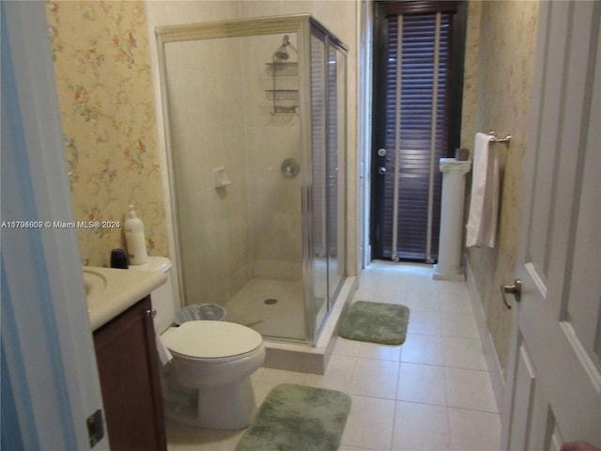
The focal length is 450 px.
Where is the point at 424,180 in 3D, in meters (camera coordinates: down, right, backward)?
(-0.40, 1.11, -3.99)

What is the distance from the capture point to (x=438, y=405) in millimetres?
2170

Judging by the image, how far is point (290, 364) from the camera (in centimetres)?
250

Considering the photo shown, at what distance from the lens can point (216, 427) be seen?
2.05 meters

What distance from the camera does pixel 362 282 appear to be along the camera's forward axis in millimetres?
3785

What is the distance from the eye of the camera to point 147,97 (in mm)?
2178

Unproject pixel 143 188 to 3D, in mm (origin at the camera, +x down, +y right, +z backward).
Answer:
(-179, -758, -2156)

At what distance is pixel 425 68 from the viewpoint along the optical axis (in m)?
3.76

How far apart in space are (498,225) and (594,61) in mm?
1729

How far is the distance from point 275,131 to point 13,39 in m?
2.37

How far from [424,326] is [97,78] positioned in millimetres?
2405

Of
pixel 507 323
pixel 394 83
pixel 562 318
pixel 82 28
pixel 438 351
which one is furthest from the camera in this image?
pixel 394 83

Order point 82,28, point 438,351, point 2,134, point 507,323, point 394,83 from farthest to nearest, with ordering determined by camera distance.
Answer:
1. point 394,83
2. point 438,351
3. point 507,323
4. point 82,28
5. point 2,134

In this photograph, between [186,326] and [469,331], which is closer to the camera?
[186,326]

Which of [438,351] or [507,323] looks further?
[438,351]

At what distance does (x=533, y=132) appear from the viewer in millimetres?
1128

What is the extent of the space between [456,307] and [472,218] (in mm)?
1092

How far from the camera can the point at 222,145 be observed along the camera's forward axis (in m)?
2.87

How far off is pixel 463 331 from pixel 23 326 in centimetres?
281

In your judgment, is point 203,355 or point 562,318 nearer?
point 562,318

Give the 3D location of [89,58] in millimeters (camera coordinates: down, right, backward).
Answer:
(-653, -826, -1753)

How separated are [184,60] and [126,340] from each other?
1666 millimetres

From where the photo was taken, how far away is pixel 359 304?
10.9 ft
